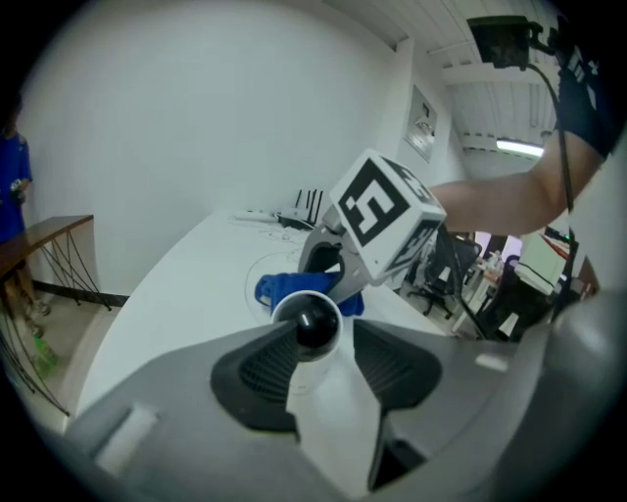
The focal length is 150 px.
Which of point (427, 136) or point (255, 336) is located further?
point (427, 136)

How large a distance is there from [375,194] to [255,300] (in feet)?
0.829

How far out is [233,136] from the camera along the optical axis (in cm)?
61.6

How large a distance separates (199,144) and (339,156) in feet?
2.836

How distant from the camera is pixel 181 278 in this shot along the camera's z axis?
23.0cm

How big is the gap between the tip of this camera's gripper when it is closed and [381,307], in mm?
241

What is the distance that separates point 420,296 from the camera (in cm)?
173.1

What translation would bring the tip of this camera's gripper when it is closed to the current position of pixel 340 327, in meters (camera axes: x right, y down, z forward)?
(0.013, 0.021, 0.017)

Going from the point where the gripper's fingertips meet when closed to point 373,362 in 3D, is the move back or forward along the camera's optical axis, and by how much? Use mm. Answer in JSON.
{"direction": "back", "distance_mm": 26}

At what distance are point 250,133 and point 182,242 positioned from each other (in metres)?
0.684

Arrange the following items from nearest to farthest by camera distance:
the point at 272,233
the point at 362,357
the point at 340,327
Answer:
the point at 362,357
the point at 340,327
the point at 272,233

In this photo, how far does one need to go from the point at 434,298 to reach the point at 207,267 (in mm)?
2297

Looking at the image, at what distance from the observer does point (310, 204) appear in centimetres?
90.2

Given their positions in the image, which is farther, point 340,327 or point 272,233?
point 272,233

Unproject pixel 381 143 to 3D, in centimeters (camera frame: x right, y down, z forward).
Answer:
(48.8, -80.8, 93.6)

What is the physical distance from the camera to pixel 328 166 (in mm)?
927

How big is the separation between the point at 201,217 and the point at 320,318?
931 mm

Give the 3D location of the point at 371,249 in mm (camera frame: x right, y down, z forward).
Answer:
(33, 0, 87)

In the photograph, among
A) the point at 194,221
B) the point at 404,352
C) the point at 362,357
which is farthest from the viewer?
the point at 194,221

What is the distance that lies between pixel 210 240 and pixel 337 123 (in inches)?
40.41

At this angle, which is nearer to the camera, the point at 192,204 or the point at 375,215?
the point at 375,215

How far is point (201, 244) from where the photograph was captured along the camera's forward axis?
1.223 feet

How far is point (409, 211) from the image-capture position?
0.214 ft

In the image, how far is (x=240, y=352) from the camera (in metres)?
0.060

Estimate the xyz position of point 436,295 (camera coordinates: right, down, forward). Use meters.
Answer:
(1.497, 0.591, 1.518)

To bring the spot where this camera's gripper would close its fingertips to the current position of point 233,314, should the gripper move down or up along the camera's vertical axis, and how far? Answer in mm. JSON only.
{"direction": "down", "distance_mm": 50}

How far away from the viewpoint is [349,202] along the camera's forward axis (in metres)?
0.097
